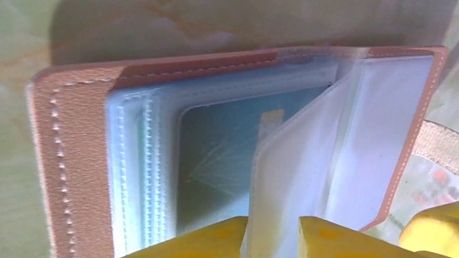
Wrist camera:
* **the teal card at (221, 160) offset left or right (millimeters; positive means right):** -14
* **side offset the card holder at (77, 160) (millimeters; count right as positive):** -41
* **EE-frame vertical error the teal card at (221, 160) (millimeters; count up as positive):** 19
